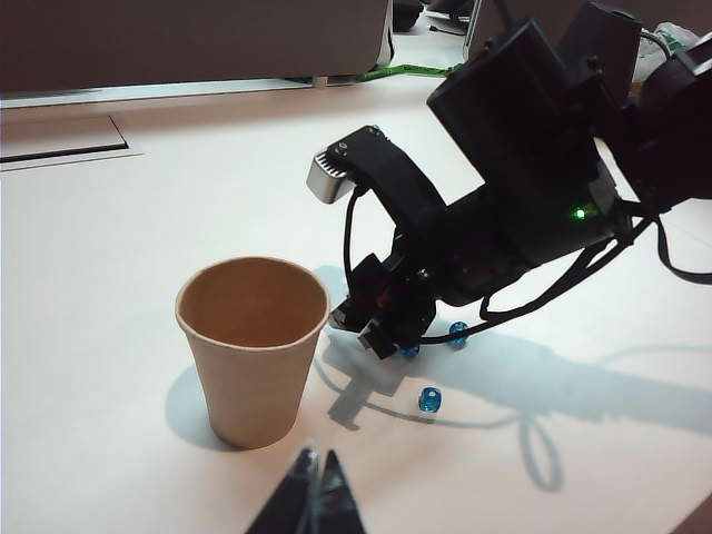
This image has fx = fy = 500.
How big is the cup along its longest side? 0.104 metres.
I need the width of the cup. 0.066 metres.
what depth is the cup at 0.303 metres.
